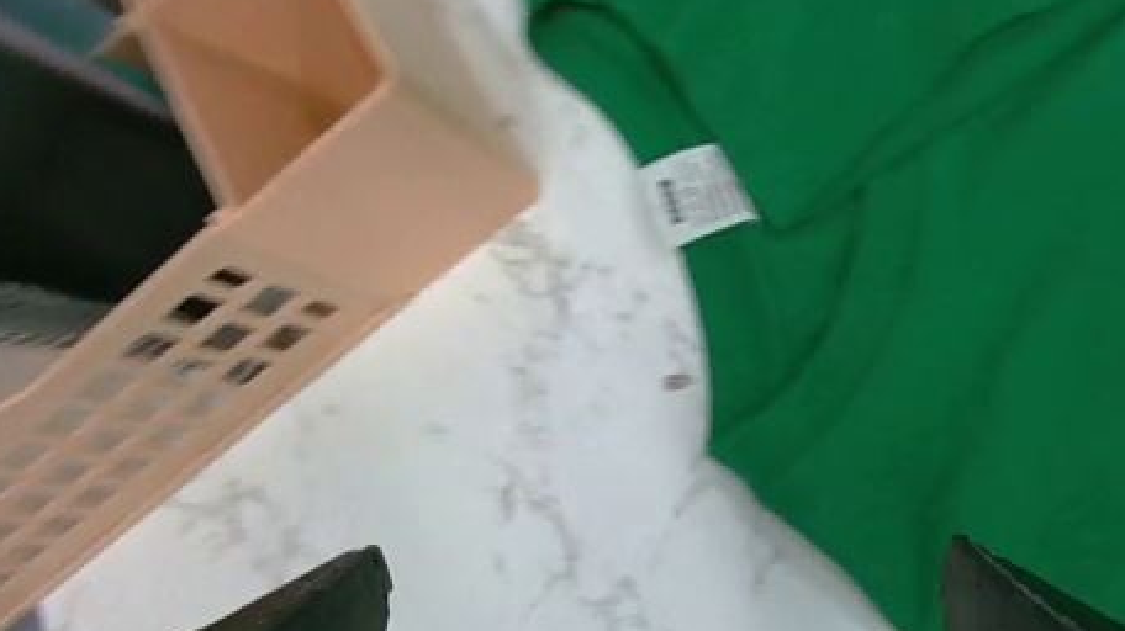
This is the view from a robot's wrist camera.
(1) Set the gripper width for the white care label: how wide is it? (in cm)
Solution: about 2.8 centimeters
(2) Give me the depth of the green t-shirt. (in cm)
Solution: about 27.2 centimeters
